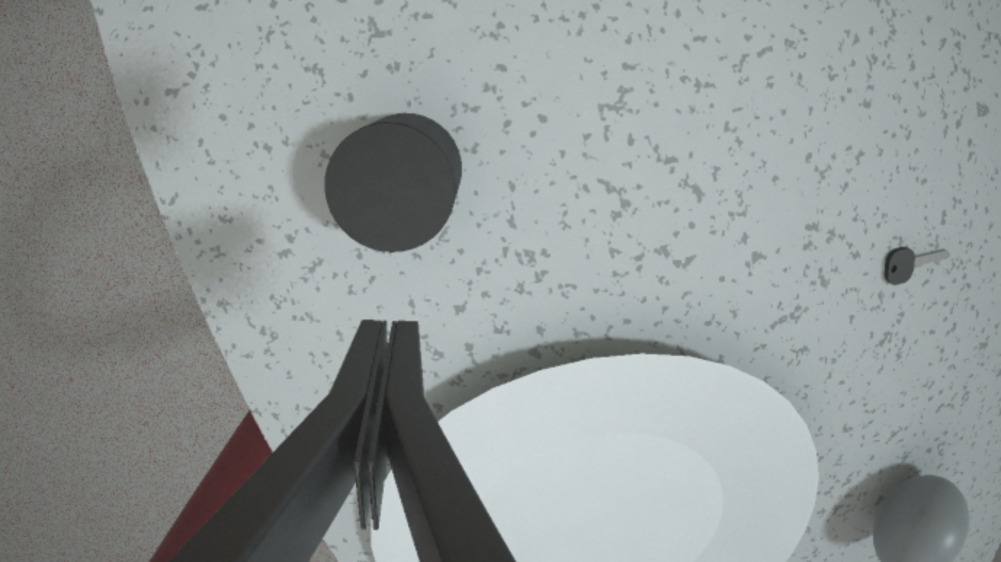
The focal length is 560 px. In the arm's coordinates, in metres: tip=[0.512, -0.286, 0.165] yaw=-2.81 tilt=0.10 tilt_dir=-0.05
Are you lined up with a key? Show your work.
Key: pixel (908, 263)
Spot straight below the gripper: (432, 236)
Offset right in the image ≈ 0.228 m
Offset up in the image ≈ -0.013 m
Image right, in the arm's axes = (cos(yaw), sin(yaw)) = (cos(-2.81), sin(-2.81)) = (-0.946, -0.326)
Image up, in the arm's axes = (-sin(yaw), cos(yaw)) = (0.326, -0.946)
Move = offset right × image right + offset up × image up = 0.228 × (-0.946, -0.326) + (-0.013) × (0.326, -0.946) = (-0.220, -0.062) m
New position = tip + move = (0.512, -0.286) + (-0.220, -0.062) = (0.292, -0.348) m
Length of the move = √((-0.220)² + (-0.062)²) = 0.229 m
Lined up (within 0.02 m)? 0.229 ≥ 0.02, so no
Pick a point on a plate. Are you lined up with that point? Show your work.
Plate: pixel (628, 478)
Spot straight below the gripper: (432, 236)
Offset right in the image ≈ 0.097 m
Offset up in the image ≈ -0.133 m
Image right, in the arm's axes = (cos(yaw), sin(yaw)) = (cos(-2.81), sin(-2.81)) = (-0.946, -0.326)
Image up, in the arm's axes = (-sin(yaw), cos(yaw)) = (0.326, -0.946)
Move = offset right × image right + offset up × image up = 0.097 × (-0.946, -0.326) + (-0.133) × (0.326, -0.946) = (-0.135, 0.094) m
New position = tip + move = (0.512, -0.286) + (-0.135, 0.094) = (0.377, -0.192) m
Length of the move = √((-0.135)² + 0.094²) = 0.165 m
Lined up (within 0.02 m)? 0.165 ≥ 0.02, so no
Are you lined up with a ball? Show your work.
Ball: pixel (921, 527)
Spot straight below the gripper: (432, 236)
Offset right in the image ≈ 0.276 m
Offset up in the image ≈ -0.152 m
Image right, in the arm's axes = (cos(yaw), sin(yaw)) = (cos(-2.81), sin(-2.81)) = (-0.946, -0.326)
Image up, in the arm's axes = (-sin(yaw), cos(yaw)) = (0.326, -0.946)
Move = offset right × image right + offset up × image up = 0.276 × (-0.946, -0.326) + (-0.152) × (0.326, -0.946) = (-0.311, 0.054) m
New position = tip + move = (0.512, -0.286) + (-0.311, 0.054) = (0.201, -0.232) m
Length of the move = √((-0.311)² + 0.054²) = 0.316 m
Lined up (within 0.02 m)? 0.316 ≥ 0.02, so no
